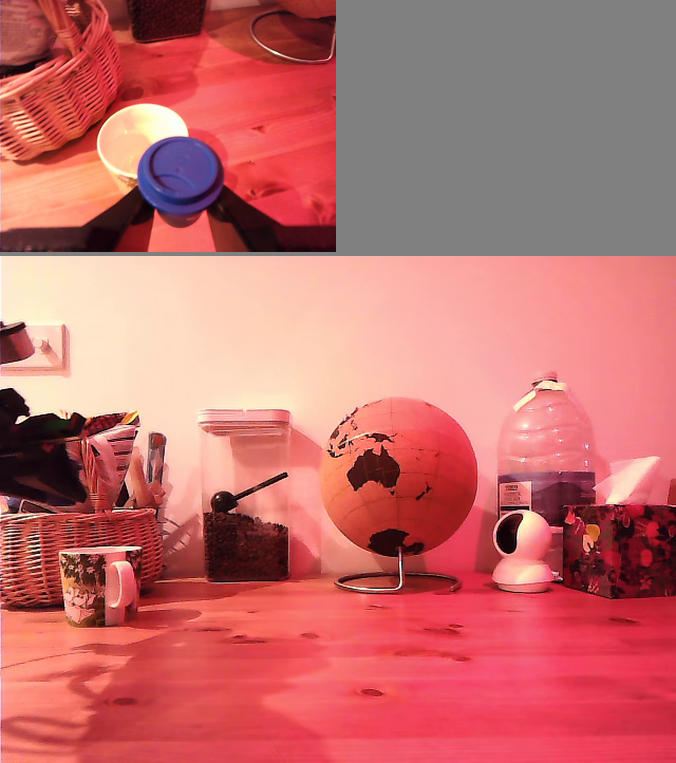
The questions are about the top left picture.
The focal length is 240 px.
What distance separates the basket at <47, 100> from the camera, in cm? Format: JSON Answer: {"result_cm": 22.3}
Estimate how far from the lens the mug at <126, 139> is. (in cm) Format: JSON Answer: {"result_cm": 25.6}
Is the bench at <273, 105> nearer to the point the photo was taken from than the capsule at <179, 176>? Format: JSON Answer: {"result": false}
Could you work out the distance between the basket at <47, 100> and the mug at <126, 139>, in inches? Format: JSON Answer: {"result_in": 3.3}
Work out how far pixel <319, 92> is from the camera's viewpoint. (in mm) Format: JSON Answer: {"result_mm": 369}
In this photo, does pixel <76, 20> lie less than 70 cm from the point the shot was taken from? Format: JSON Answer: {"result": true}
